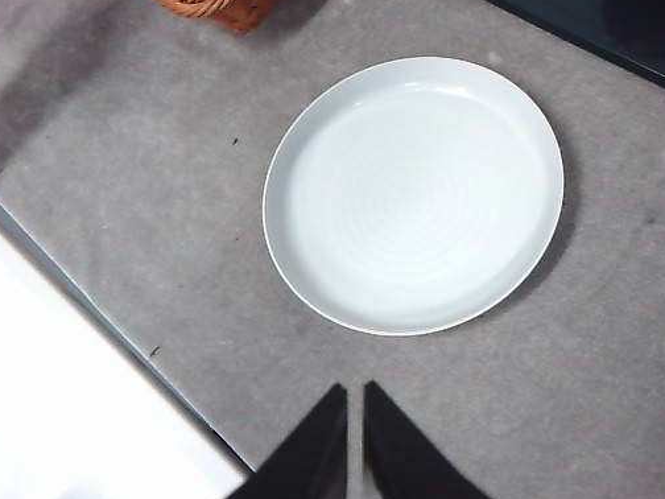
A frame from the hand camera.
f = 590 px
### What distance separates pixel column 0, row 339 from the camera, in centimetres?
43.8

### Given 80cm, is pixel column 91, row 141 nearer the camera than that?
yes

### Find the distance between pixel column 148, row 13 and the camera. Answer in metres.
0.505

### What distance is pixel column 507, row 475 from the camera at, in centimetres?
30.7

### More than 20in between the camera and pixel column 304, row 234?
no

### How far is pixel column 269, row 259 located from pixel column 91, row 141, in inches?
7.5

